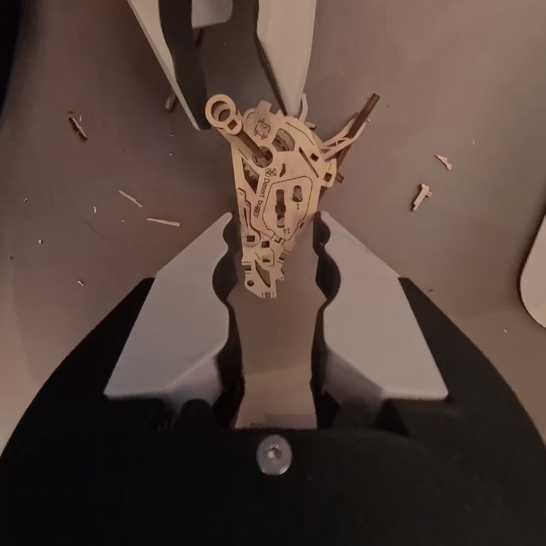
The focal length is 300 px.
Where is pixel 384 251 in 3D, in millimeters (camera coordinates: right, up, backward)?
(72, 15, -194)

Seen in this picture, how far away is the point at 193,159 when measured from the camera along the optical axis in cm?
20.7

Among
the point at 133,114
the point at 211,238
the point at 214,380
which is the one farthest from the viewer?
the point at 133,114

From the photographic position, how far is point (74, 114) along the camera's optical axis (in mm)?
218

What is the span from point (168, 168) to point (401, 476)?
21.6 centimetres

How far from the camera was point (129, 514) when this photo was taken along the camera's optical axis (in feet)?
0.15

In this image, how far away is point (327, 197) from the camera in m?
0.19

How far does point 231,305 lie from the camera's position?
8.69 inches

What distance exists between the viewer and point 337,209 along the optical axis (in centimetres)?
19.5

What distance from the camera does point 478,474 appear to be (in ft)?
0.18

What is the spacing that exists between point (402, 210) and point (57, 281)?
26.5 cm

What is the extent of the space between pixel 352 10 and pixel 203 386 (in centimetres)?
21.9

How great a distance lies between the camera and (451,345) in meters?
0.07

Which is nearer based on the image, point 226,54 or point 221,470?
point 221,470

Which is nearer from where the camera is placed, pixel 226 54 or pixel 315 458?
pixel 315 458

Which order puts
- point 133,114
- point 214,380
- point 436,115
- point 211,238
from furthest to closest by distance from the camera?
1. point 133,114
2. point 436,115
3. point 211,238
4. point 214,380

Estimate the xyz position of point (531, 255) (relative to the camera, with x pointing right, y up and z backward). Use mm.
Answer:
(150, 12, -174)

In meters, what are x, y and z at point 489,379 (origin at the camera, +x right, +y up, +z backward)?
(0.046, -0.022, -0.067)

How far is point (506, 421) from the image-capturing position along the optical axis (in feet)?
0.20

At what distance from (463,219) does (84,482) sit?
20.5 cm

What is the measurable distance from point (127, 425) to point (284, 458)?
0.03 m

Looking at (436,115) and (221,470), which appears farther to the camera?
(436,115)
